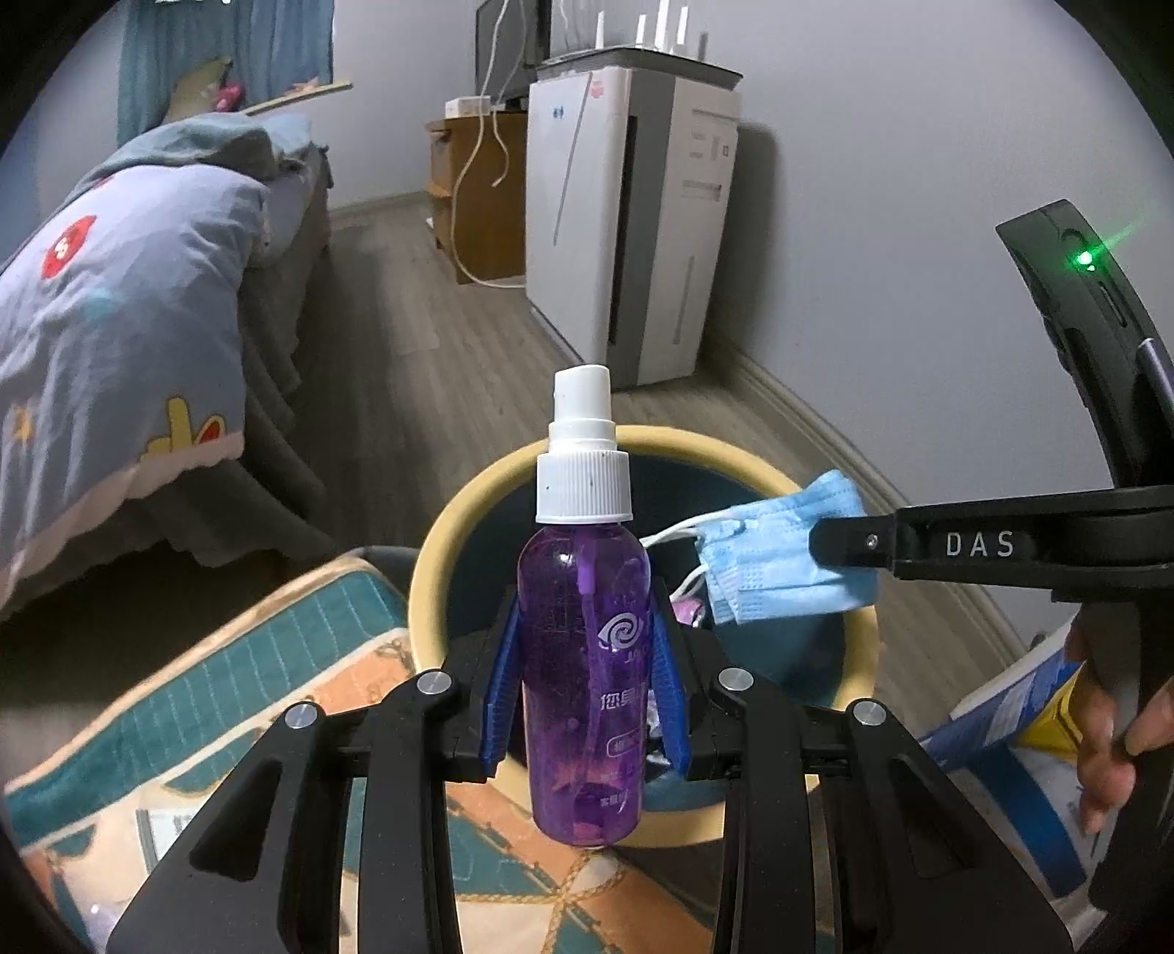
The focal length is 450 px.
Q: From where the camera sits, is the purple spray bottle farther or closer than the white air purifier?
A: closer
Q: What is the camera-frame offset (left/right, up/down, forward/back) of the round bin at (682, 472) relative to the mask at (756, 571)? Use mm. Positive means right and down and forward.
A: [0, -44, 146]
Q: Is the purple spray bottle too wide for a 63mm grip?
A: no
